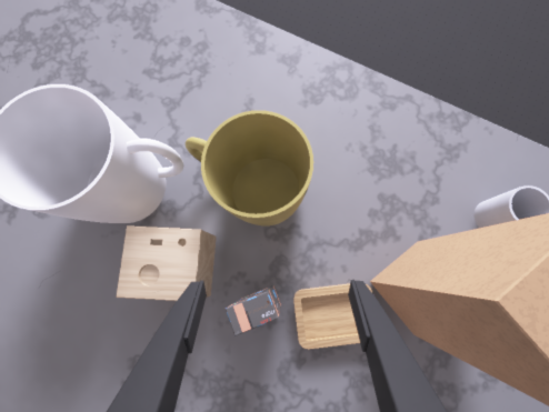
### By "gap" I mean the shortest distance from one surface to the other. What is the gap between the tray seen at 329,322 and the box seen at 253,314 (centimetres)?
1.3 centimeters

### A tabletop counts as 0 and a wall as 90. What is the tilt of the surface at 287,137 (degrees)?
87°

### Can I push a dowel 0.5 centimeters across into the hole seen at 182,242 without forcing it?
yes

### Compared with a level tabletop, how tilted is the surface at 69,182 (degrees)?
84°

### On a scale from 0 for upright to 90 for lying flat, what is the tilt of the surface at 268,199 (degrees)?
90°

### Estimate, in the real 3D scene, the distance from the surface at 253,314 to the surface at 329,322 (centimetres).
10.3 centimeters

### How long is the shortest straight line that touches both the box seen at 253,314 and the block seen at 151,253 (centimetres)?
3.3 centimeters

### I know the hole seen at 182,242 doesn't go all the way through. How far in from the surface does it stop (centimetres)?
0.6 centimeters

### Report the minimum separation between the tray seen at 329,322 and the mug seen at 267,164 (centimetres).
7.0 centimeters

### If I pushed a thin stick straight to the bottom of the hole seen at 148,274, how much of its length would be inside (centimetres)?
0.4 centimeters

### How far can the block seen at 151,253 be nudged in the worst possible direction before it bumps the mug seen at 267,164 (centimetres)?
2.8 centimeters

